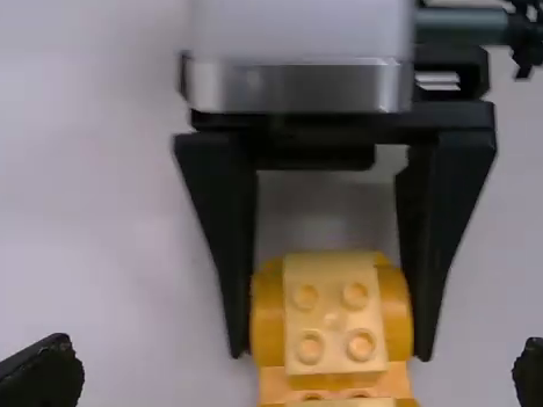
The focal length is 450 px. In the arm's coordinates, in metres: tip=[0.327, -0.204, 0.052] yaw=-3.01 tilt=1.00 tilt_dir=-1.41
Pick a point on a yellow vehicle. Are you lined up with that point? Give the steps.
Yellow vehicle: pixel (332, 321)
Where the gripper would land if lowered vertically: (303, 396)
Offset right in the image ≈ 0.010 m
Offset up in the image ≈ 0.022 m
Image right, in the arm's axes = (cos(yaw), sin(yaw)) = (cos(-3.01), sin(-3.01)) = (-0.991, -0.131)
Image up, in the arm's axes = (-sin(yaw), cos(yaw)) = (0.131, -0.991)
Move = offset right · image right + offset up · image up = 0.010 · (-0.991, -0.131) + 0.022 · (0.131, -0.991) = (-0.007, -0.023) m
Goal = tip + move = (0.327, -0.204) + (-0.007, -0.023) = (0.320, -0.227) m
Length of the move = √((-0.007)² + (-0.023)²) = 0.024 m
Lined up (within 0.02 m)? 0.024 ≥ 0.02, so no
